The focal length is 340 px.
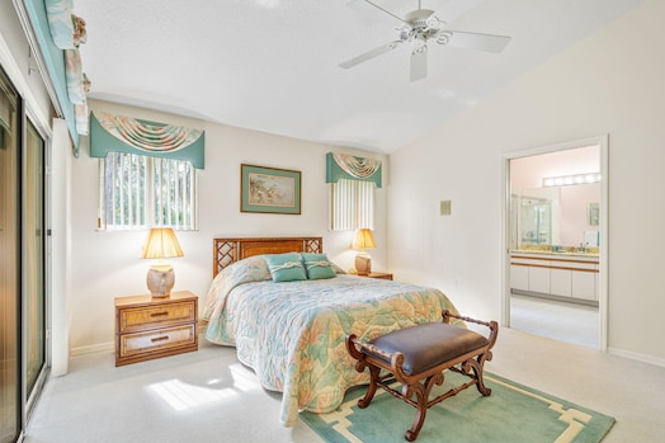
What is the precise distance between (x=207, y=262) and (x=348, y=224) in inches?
87.8

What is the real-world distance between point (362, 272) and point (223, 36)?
3.48 meters

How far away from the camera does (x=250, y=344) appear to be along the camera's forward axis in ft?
9.49

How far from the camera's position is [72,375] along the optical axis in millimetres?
2860

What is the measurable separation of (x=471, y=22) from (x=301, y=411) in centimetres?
353

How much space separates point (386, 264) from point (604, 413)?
12.3ft

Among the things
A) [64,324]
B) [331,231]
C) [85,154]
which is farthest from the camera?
[331,231]

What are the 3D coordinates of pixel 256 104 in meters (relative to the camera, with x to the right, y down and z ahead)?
(-0.86, -1.32, 3.88)

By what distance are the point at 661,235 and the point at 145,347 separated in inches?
194

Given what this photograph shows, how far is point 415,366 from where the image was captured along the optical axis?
2050 millimetres

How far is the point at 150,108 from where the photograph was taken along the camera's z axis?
146 inches

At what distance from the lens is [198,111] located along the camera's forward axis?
3.83 metres

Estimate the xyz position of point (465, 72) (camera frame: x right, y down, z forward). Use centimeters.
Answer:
(150, -168, 389)

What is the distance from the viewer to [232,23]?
2.70 meters

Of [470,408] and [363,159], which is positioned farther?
[363,159]

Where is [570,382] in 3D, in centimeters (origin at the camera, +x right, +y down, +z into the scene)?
(193, 131, 277)

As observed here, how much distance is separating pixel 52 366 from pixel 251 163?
284 cm

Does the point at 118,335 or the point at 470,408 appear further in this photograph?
the point at 118,335

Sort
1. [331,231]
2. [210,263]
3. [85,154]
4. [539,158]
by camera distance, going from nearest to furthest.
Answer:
[85,154], [210,263], [331,231], [539,158]

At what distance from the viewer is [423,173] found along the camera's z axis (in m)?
5.35

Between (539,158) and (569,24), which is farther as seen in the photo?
(539,158)

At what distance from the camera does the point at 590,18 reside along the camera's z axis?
132 inches

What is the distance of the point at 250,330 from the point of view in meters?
2.93
